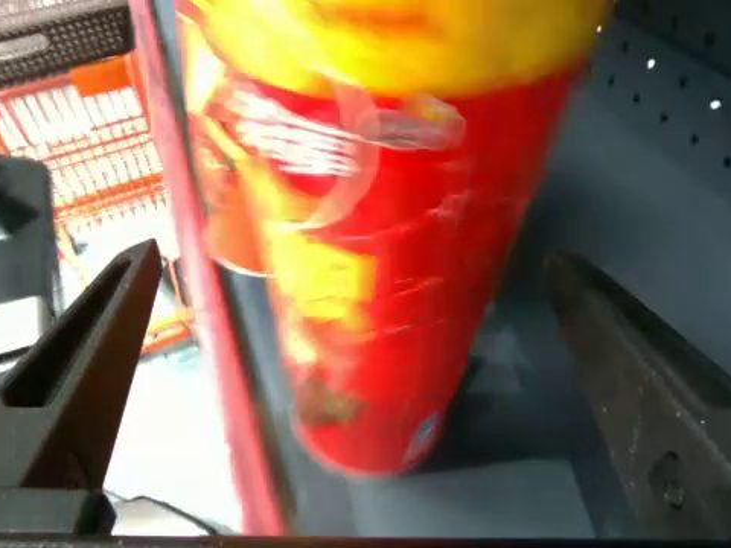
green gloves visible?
No

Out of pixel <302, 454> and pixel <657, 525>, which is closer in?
Pixel <657, 525>

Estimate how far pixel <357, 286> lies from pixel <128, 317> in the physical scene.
1.9 in

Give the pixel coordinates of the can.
<398, 242>

